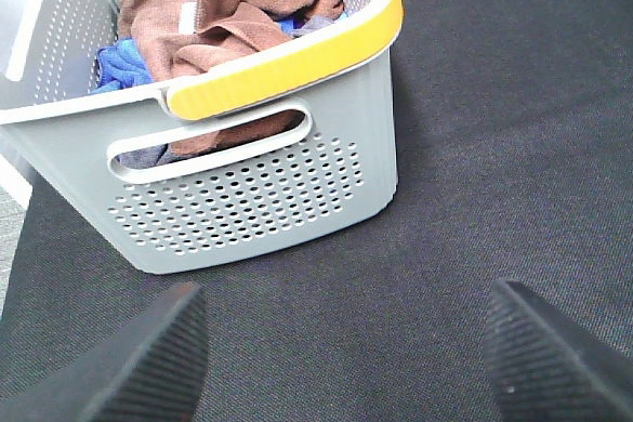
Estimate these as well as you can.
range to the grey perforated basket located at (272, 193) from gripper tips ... 252 mm
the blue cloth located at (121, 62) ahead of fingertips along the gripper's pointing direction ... 391 mm
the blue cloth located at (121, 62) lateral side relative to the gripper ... left
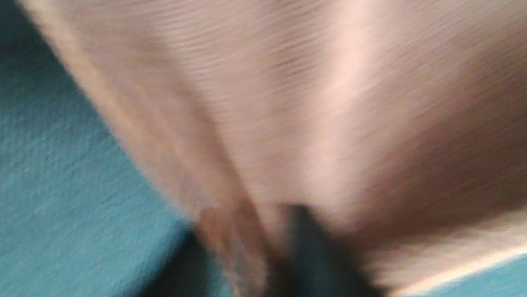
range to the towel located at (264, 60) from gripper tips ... 43 mm
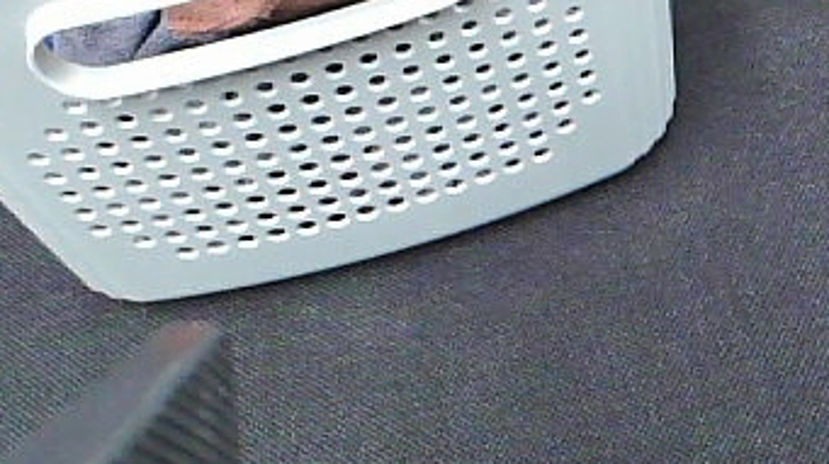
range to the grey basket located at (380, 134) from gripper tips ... 256 mm
